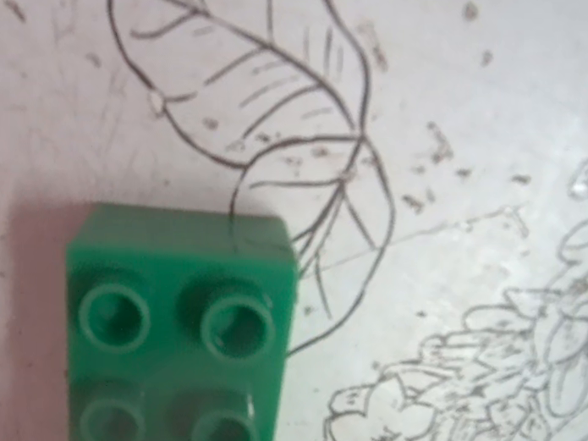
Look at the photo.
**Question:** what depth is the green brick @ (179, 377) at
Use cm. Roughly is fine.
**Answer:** The camera is 8 centimeters from the green brick @ (179, 377).

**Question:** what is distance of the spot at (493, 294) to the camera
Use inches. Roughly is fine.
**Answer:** About 4 inches.

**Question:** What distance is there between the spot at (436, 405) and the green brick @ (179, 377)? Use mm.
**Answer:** About 51 millimeters.

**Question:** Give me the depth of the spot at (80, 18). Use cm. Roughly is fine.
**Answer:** The depth is 8 centimeters.

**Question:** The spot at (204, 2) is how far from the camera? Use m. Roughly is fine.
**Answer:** The camera is 0.09 meters from the spot at (204, 2).

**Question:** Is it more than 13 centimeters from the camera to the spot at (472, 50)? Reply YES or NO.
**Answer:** NO

